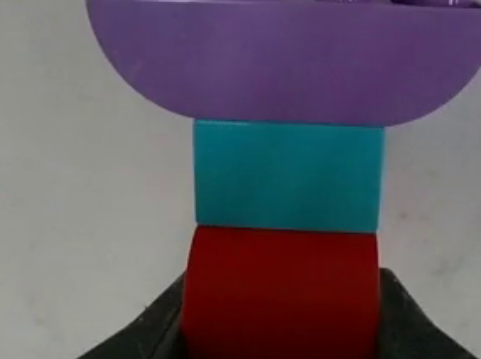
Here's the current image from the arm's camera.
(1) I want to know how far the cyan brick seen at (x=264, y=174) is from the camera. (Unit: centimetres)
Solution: The z-distance from the camera to the cyan brick seen at (x=264, y=174) is 11.4 cm.
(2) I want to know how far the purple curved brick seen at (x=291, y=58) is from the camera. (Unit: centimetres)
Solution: The z-distance from the camera to the purple curved brick seen at (x=291, y=58) is 10.2 cm.
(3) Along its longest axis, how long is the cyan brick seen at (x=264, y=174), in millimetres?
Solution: The real-world length of the cyan brick seen at (x=264, y=174) comes to approximately 32 mm.
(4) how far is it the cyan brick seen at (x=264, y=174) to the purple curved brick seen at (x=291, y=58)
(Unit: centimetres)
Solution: The estimated distance from the purple curved brick seen at (x=291, y=58) to the cyan brick seen at (x=264, y=174) is 2.1 cm.
